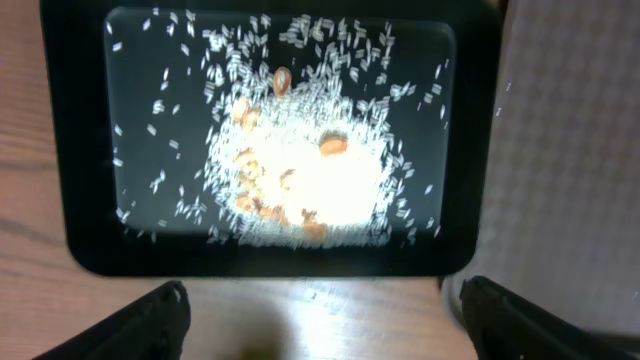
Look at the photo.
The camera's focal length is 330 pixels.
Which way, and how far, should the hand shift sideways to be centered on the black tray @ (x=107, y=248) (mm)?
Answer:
left 152 millimetres
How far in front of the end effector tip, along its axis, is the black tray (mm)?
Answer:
approx. 113 millimetres
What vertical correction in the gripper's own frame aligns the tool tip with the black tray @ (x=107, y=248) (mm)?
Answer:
down 72 millimetres
